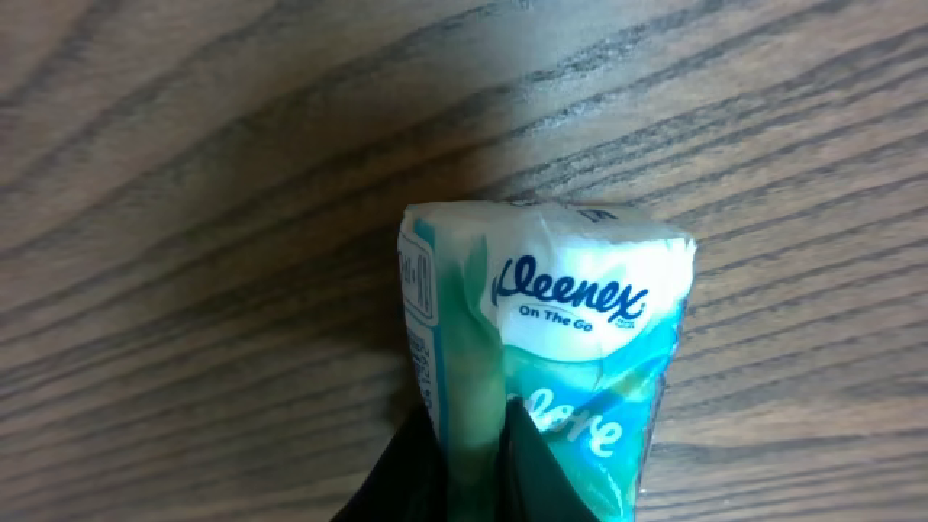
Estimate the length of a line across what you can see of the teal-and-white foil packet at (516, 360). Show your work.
Real span ≈ 4.6 cm
Opposite edges: (414, 359), (669, 362)
Apparent span = sqrt((669 - 414)^2 + (362 - 359)^2) = 255 px
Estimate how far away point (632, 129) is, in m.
0.097
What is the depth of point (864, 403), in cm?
11.7
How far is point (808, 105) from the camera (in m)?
0.096
